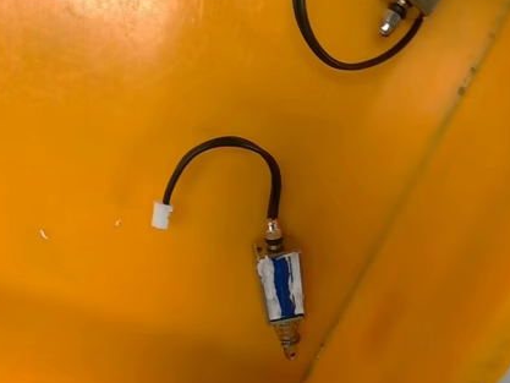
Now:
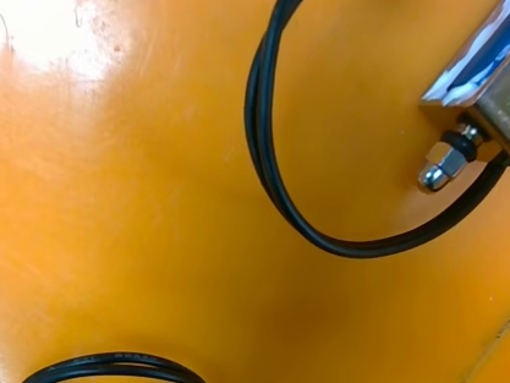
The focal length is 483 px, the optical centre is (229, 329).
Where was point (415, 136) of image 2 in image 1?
[377, 11]
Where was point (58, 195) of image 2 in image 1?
[193, 59]
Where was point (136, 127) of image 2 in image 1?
[232, 18]
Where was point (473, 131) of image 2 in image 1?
[403, 1]
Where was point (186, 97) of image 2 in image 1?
out of view
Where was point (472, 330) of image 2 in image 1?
[422, 132]
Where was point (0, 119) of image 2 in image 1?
[166, 18]
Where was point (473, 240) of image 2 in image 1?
[416, 72]
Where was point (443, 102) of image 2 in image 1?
out of view
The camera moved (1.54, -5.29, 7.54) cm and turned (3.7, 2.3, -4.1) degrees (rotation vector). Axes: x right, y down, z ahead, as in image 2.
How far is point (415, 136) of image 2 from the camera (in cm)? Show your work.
In image 1: (377, 11)
Lens distortion: small
Corrected for the turn = (377, 11) rotated by (-3.7, -2.3, 4.1) degrees = (371, 67)
Parallax in y = 67 - 136 = -69 px
Pixels from centre = 67 - 329 = -262 px
Depth = (focal length * move down - pixels from centre * move ahead) / parallax = (483 * (-5.29) - (-262) * 7.54) / (-69) = (-2555.07 - (-1975.48)) / (-69) = -579.59 / (-69) = 8.4 cm
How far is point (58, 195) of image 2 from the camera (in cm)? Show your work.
In image 1: (193, 59)
Lens distortion: small
Corrected for the turn = (193, 59) rotated by (-3.7, -2.3, 4.1) degrees = (193, 95)
Parallax in x = 193 - 58 = 135 px
Pixels from centre = 193 - 229 = -36 px
Depth = (focal length * move right - pixels from centre * move ahead) / parallax = (483 * 1.54 - (-36) * 7.54) / 135 = (743.82 - (-271.44)) / 135 = 1015.26 / 135 = 7.5 cm
